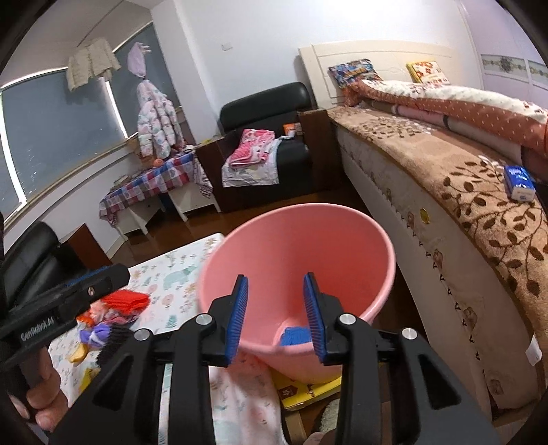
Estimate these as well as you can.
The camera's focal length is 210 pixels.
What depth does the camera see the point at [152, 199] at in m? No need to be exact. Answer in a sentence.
The point at [152, 199] lies at roughly 2.0 metres from the camera.
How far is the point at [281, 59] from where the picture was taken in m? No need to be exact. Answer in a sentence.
From where the picture was taken, the point at [281, 59] is about 1.5 metres away.
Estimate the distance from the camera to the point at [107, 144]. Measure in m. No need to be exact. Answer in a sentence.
The camera sees the point at [107, 144] at a depth of 1.7 metres.
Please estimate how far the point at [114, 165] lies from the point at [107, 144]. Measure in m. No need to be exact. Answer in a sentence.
The estimated distance from the point at [107, 144] to the point at [114, 165] is 0.3 metres.
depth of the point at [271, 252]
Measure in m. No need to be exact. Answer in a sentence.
In this image, the depth of the point at [271, 252] is roughly 0.3 metres.
